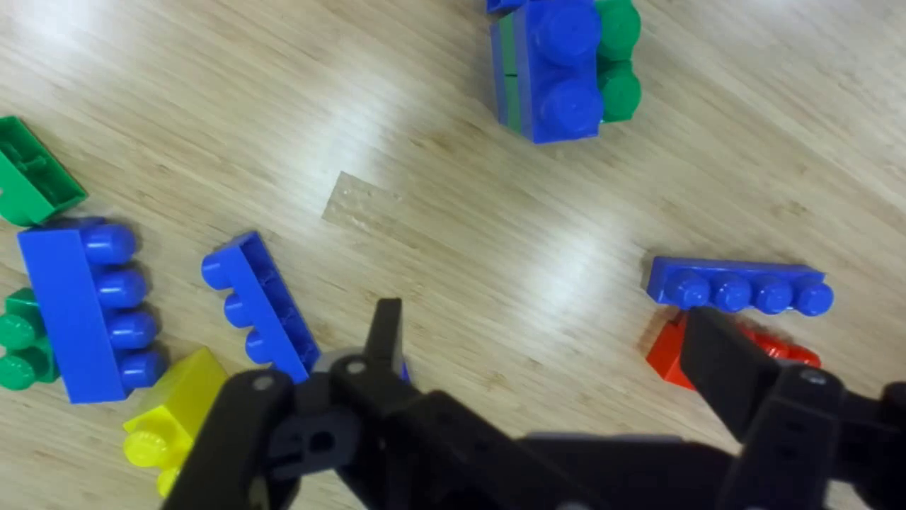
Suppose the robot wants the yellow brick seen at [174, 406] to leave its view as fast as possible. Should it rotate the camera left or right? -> right
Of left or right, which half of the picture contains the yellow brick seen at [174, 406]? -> left
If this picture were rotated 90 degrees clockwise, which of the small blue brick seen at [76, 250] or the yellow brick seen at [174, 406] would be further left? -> the yellow brick
